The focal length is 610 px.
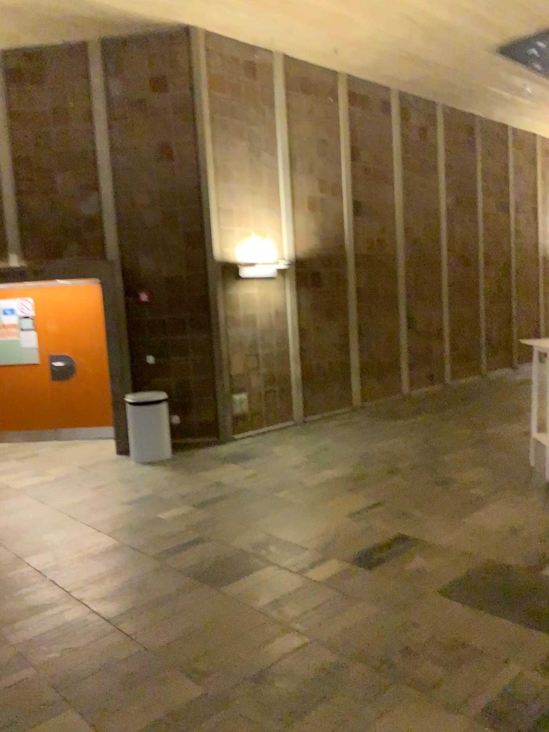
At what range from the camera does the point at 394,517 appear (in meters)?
4.43

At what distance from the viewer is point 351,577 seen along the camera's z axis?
139 inches

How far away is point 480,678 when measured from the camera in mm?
2557

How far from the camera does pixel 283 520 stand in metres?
4.50

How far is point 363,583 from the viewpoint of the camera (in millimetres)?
3447

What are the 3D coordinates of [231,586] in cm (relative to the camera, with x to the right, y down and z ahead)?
(-24, 132, 351)

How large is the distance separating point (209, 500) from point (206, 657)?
2173mm

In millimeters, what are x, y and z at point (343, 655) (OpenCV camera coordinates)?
(319, 1357, 2777)

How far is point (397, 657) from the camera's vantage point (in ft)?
8.97

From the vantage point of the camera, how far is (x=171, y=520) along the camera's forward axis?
4.57m

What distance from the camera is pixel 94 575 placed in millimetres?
3754

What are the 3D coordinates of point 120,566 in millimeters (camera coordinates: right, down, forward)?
(-972, 1321, 3852)

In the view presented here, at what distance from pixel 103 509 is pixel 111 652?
79.4 inches

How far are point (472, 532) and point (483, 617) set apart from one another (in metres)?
1.07

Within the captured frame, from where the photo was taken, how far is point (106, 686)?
268cm
